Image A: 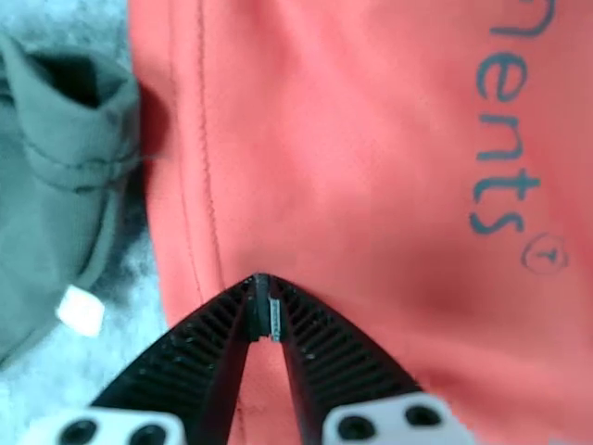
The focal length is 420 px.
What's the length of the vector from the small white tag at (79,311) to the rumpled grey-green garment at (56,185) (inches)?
approx. 1.9 inches
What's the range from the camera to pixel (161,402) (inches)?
approx. 3.1 inches
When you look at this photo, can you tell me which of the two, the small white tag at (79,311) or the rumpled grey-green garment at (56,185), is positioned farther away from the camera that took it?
the small white tag
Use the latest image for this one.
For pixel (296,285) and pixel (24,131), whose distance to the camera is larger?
pixel (296,285)
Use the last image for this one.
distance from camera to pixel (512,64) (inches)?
approx. 4.0 inches
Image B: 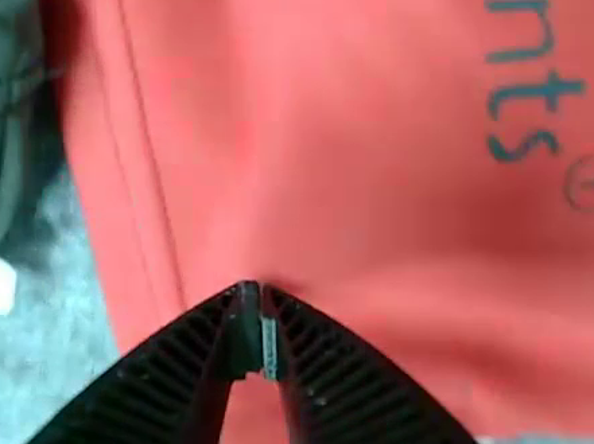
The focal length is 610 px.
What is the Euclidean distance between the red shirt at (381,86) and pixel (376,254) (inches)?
approx. 1.3 inches
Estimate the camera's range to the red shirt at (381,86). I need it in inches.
approx. 4.3 inches
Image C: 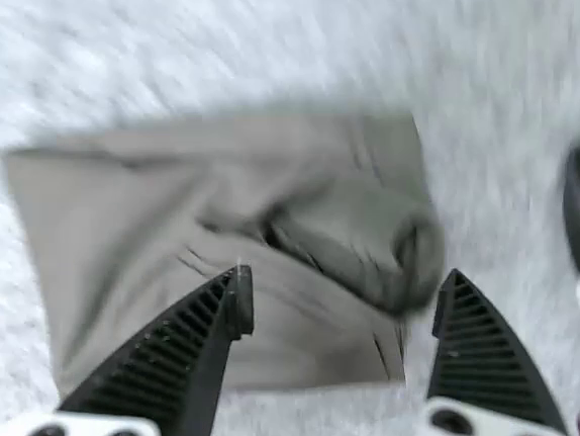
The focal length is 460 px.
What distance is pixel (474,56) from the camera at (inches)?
approx. 8.3 inches
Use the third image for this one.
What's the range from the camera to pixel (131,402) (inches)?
approx. 3.2 inches
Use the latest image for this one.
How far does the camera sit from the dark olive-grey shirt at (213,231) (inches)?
approx. 8.9 inches
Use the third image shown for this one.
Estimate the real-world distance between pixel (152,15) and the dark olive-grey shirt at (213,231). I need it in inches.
approx. 4.0 inches
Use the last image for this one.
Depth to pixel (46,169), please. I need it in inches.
approx. 8.2 inches
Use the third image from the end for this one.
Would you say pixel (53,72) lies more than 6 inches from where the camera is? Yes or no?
no
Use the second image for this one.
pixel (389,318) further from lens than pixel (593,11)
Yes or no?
yes
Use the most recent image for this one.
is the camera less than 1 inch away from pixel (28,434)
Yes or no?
no
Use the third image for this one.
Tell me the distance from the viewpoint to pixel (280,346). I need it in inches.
approx. 9.7 inches
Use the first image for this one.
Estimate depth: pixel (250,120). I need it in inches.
approx. 4.2 inches
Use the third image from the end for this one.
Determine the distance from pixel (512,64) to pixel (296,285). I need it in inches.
approx. 3.1 inches
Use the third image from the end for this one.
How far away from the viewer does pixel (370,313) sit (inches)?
approx. 4.8 inches
